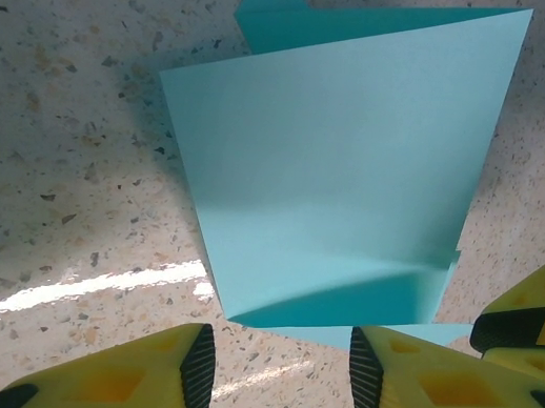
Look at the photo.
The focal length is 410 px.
Query: Is it more than 6 in from the camera to point column 510, row 34?
Result: no
Query: I need to know: is point column 323, row 222 nearer the camera than point column 346, row 386 is?
Result: yes
Query: Estimate depth: point column 256, row 170. [inches] A rough figure will do. Number only.
Result: 5
Query: Is point column 256, row 230 set back farther from the camera than point column 8, row 101?
Result: yes
